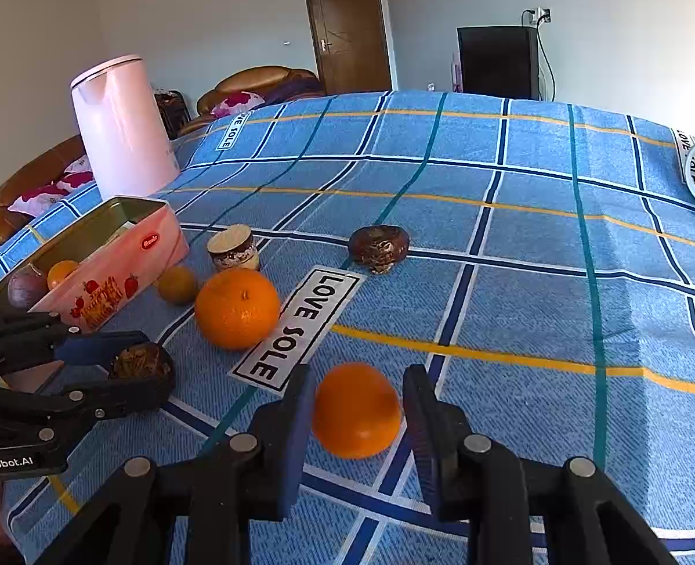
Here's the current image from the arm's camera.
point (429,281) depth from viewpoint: 0.208 m
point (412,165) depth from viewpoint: 0.352 m
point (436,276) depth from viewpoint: 0.211 m
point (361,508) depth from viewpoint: 0.112 m
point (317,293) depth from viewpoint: 0.214 m
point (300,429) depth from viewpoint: 0.089 m
